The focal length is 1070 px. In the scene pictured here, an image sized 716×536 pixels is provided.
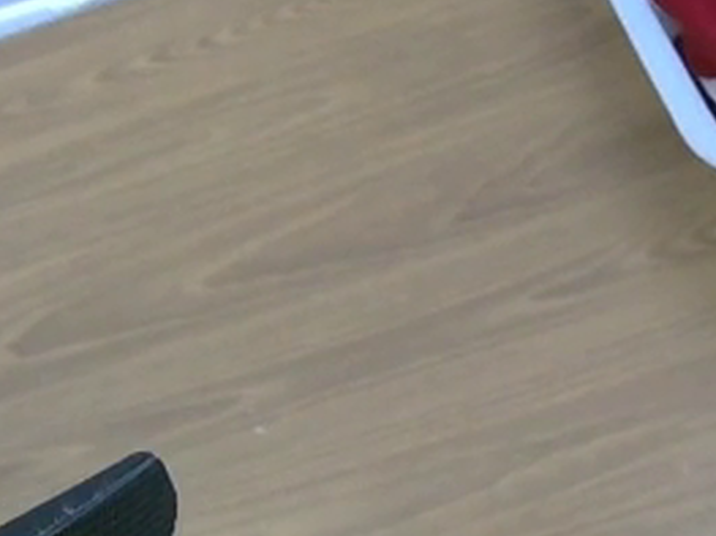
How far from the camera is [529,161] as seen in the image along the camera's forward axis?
539 millimetres

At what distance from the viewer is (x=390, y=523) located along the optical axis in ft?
1.513

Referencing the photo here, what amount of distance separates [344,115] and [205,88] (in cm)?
9.3

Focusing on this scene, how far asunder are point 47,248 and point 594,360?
0.311m

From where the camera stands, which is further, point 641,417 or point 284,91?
point 284,91

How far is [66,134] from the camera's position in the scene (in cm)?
65.4

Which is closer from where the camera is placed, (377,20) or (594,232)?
(594,232)

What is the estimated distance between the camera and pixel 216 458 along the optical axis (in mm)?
506

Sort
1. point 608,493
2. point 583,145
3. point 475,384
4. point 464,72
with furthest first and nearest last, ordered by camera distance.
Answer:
point 464,72
point 583,145
point 475,384
point 608,493

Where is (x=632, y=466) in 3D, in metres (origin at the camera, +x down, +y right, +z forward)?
(0.084, 0.116, 0.438)

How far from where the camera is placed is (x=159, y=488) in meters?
0.150

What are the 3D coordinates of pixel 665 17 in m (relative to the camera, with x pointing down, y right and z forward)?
(-0.107, 0.131, 0.449)

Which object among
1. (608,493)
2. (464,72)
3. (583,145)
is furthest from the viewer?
(464,72)

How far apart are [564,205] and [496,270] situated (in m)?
0.047

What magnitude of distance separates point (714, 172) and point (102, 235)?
0.325 metres

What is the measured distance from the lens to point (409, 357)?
0.501 m

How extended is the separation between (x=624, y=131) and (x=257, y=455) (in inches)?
9.41

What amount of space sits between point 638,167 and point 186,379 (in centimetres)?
24.4

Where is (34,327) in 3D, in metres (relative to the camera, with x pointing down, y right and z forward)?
(0.032, -0.166, 0.584)

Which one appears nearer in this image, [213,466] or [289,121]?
[213,466]

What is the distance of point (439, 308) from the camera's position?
0.511 metres

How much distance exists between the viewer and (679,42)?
17.62 inches

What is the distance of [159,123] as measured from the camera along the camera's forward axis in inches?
24.98
